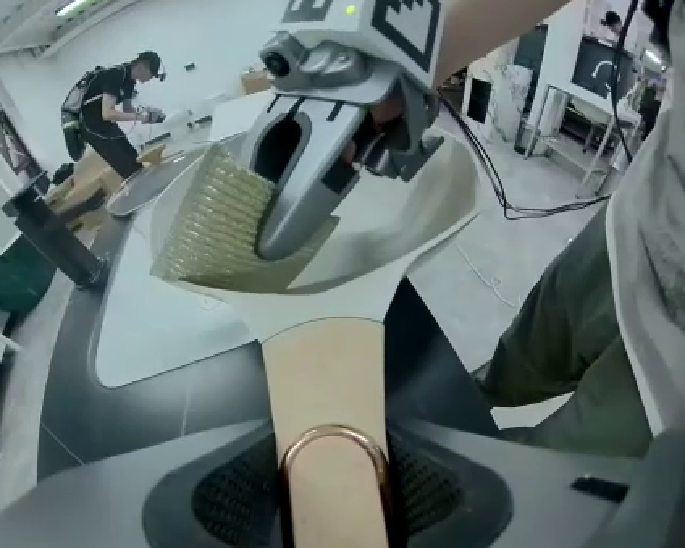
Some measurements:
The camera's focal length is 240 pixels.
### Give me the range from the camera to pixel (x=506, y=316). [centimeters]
111.2 cm

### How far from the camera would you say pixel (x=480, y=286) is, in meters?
1.214 m

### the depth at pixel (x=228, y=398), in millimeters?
183 mm

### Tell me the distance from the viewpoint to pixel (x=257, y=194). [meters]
0.131 m

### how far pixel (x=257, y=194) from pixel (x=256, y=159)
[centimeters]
4.2 cm

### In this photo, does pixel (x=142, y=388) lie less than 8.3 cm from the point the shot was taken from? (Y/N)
N

